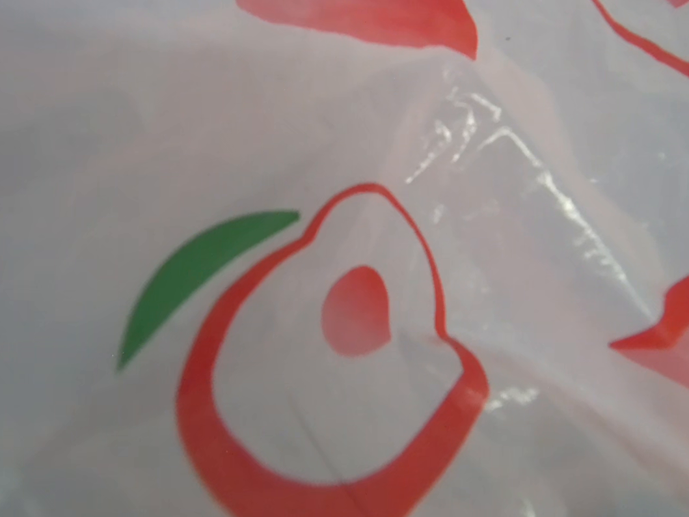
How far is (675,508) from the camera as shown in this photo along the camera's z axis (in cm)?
16.2

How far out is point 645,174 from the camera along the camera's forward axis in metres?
0.135

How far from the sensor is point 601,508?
0.083m

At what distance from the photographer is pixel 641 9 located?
14.4 centimetres

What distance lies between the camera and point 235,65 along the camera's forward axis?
11.0cm

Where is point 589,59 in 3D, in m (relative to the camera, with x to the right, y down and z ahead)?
(0.079, -0.060, 0.136)

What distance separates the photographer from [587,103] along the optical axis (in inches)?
5.22

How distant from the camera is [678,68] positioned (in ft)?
0.477

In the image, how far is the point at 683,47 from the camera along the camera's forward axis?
5.81 inches

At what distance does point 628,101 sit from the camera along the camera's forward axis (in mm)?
137

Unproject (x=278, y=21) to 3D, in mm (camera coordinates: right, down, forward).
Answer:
(-18, -61, 113)
